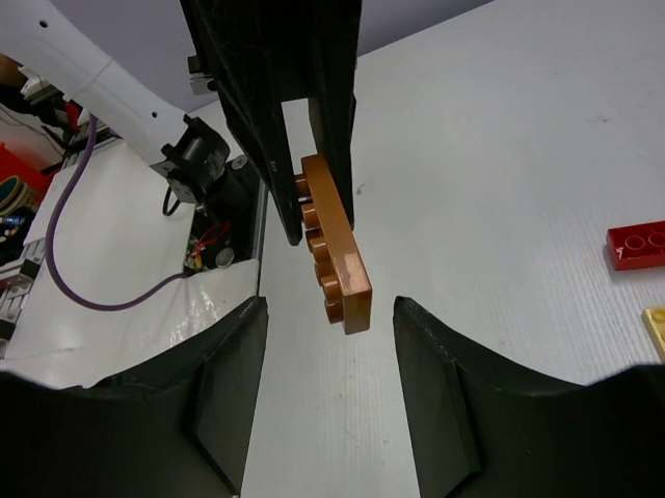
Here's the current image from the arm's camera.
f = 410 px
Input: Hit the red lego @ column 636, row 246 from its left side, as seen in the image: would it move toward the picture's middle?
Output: no
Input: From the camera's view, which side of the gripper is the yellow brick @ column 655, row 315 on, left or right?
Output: right
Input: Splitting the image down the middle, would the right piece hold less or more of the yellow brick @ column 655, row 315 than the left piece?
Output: more
